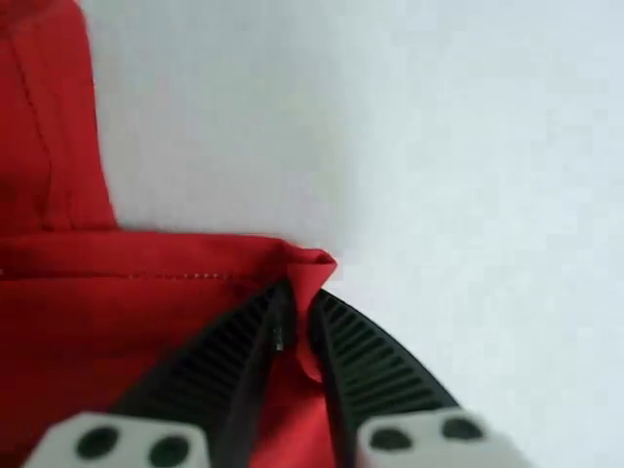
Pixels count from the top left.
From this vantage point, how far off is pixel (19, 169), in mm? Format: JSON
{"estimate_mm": 117}
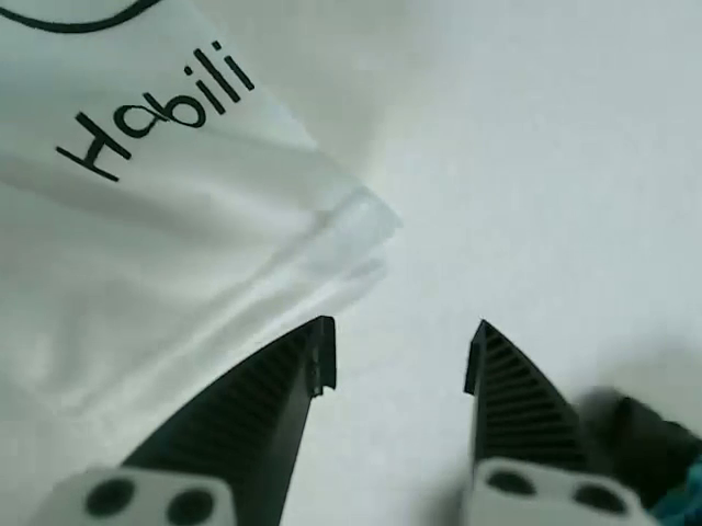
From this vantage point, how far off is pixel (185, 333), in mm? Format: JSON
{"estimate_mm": 196}
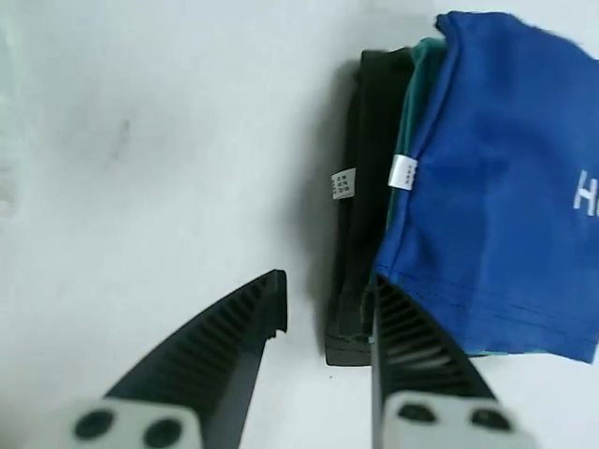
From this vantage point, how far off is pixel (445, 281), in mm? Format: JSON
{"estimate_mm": 173}
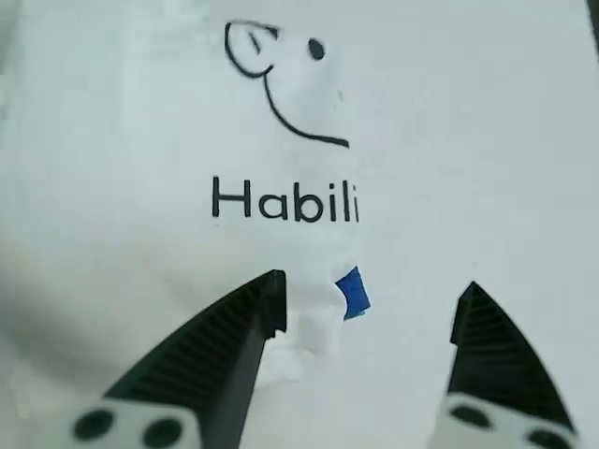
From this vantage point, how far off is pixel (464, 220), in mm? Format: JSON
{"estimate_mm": 279}
